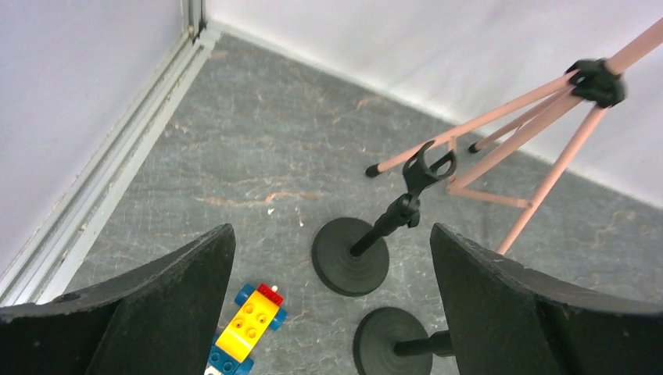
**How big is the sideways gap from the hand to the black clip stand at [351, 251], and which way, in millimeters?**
Looks like 23 mm right.

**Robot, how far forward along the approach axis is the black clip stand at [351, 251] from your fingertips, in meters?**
I'd say 0.147 m.

